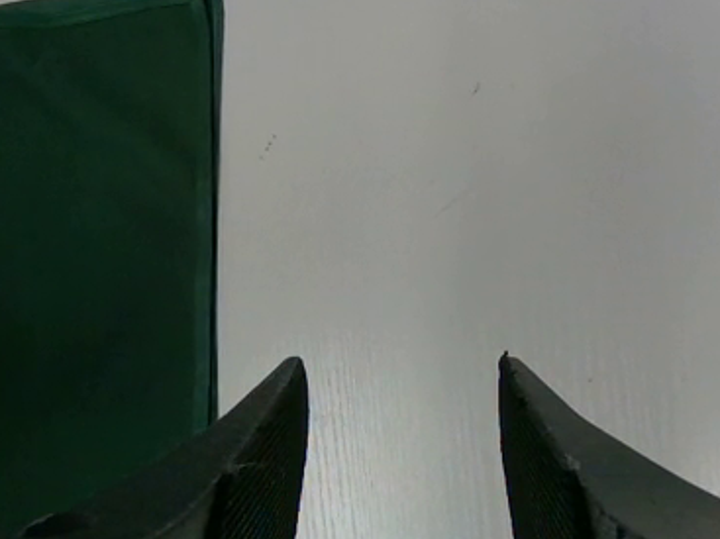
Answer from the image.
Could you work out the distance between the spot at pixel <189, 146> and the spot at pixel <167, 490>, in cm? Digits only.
32.4
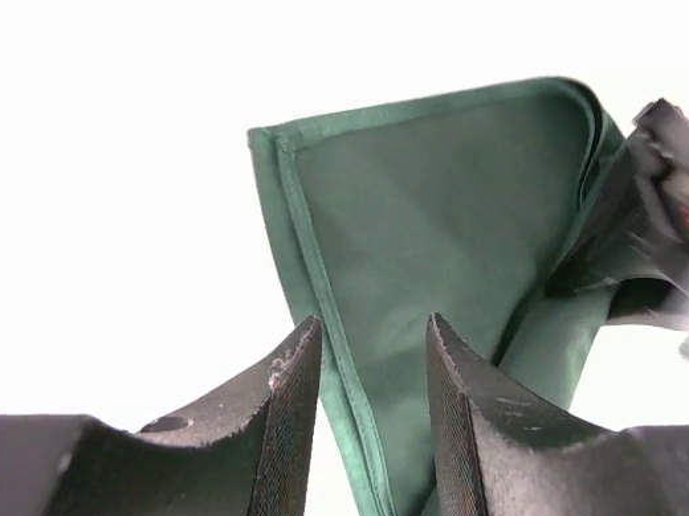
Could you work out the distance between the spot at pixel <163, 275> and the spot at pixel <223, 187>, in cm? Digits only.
4.0
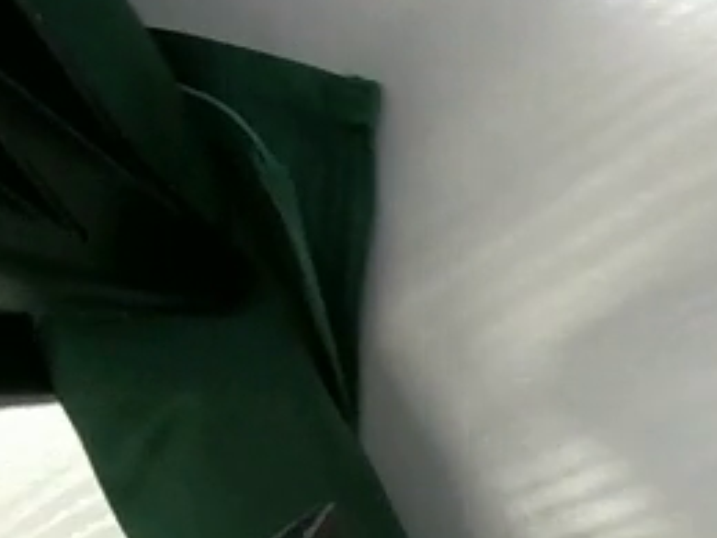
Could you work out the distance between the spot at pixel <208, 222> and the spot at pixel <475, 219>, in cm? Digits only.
4.8
